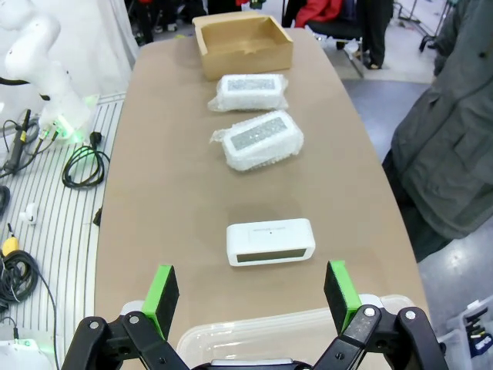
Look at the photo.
**What is the longest measurement of the unwrapped white clock? No need to be exact.**
I'd guess 131 mm.

**Compute the depth of the open cardboard box in camera coordinates. No need to be exact.**
The camera is 810 mm from the open cardboard box.

**The open cardboard box at (242, 44) to the unwrapped white clock at (270, 241), how far? No need to be exact.**
I'd say 674 mm.

